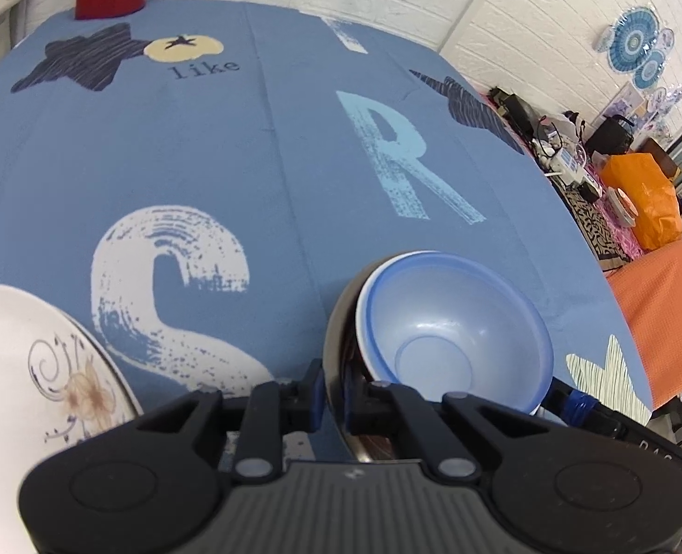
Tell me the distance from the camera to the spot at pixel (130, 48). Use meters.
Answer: approximately 0.308 metres
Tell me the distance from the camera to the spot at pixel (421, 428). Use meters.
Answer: approximately 0.074 metres
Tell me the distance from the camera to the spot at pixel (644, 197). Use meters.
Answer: approximately 0.830 metres
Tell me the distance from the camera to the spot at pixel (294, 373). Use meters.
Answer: approximately 0.191 metres
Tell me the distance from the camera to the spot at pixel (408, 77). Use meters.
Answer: approximately 0.501 metres
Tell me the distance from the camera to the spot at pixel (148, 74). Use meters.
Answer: approximately 0.288 metres
